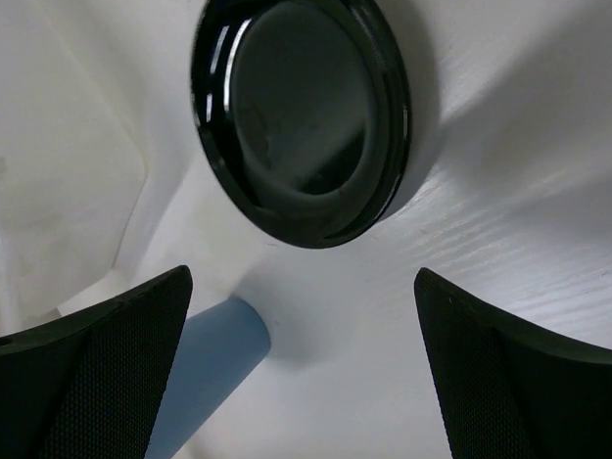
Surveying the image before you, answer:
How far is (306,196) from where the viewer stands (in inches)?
8.80

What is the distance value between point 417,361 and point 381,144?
0.133m

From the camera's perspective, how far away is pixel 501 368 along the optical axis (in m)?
0.076

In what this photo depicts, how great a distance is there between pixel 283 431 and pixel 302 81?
12.79 inches

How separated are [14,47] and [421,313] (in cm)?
37.7

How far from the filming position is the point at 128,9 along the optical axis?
27.9 centimetres

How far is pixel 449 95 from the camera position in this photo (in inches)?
6.23

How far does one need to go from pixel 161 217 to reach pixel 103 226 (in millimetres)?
57

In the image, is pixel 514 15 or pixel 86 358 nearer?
pixel 86 358

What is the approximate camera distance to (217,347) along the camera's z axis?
28.7cm

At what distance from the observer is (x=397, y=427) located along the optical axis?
0.858 feet

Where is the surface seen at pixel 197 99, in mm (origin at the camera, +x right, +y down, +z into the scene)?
(-67, -81, 238)

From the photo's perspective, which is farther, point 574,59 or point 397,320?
point 397,320

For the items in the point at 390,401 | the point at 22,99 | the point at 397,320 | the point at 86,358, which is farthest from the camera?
the point at 22,99

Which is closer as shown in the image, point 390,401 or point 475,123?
point 475,123

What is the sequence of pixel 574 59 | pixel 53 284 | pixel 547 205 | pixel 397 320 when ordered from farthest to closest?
pixel 53 284
pixel 397 320
pixel 547 205
pixel 574 59

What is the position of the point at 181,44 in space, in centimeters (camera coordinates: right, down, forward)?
(-8.3, -12.4, 25.7)

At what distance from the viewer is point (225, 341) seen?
294 mm

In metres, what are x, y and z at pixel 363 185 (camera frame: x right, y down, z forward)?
(0.028, -0.022, 0.187)

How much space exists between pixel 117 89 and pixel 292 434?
1.145ft

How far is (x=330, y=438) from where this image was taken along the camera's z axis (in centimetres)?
32.3

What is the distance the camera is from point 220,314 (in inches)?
12.22

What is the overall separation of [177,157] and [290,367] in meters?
0.196
